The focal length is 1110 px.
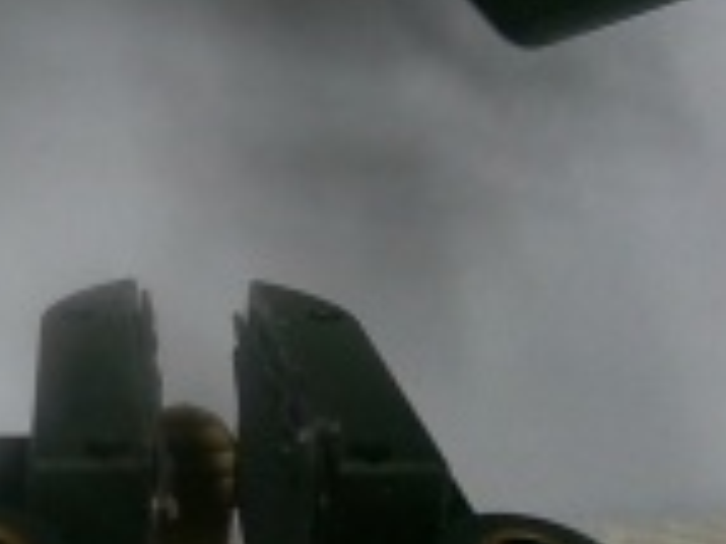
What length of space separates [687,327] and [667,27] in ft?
0.150

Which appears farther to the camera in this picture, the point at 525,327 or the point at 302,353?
the point at 525,327

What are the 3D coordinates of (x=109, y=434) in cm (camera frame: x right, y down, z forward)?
(-1.7, 1.1, 7.2)

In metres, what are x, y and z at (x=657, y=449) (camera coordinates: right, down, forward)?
(0.034, 0.022, 0.146)

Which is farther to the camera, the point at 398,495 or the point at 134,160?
the point at 134,160

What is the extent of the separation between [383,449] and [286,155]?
0.085 m

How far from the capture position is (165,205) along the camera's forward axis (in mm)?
145

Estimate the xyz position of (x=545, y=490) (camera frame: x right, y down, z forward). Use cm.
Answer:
(2.1, 2.6, 14.1)

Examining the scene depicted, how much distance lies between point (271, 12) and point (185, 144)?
2.5 cm

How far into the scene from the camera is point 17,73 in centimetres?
14.8

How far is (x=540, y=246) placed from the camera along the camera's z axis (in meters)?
0.154

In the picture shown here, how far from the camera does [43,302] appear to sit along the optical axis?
5.34 inches

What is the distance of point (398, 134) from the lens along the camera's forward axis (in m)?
0.157

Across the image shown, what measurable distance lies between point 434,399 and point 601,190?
3.9 cm

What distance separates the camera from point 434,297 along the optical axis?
0.148 m

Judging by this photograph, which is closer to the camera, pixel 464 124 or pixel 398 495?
pixel 398 495

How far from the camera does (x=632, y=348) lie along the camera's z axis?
15.1 cm

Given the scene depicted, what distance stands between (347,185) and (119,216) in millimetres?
31

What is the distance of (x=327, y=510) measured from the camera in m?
0.070

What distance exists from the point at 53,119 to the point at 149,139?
1.3 cm

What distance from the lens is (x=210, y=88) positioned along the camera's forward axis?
0.154m
